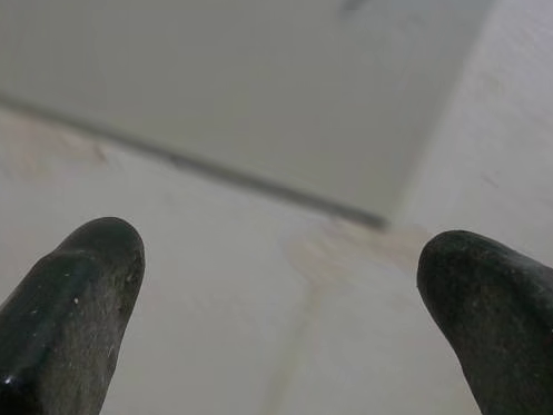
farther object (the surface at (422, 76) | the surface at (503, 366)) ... the surface at (422, 76)
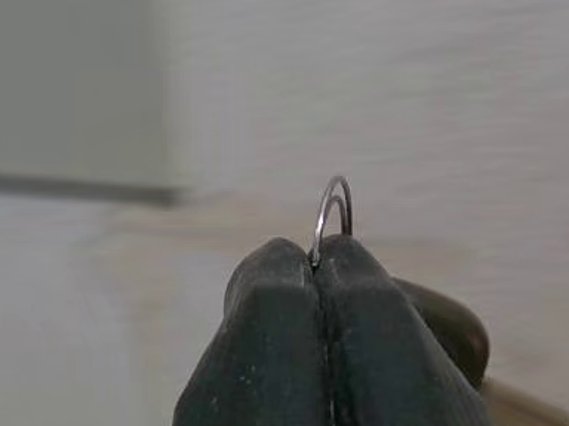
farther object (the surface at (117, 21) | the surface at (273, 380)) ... the surface at (117, 21)
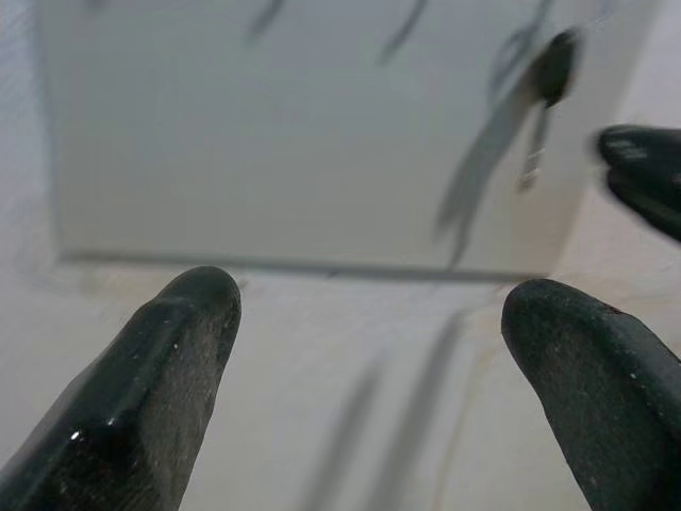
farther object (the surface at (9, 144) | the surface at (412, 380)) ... the surface at (412, 380)
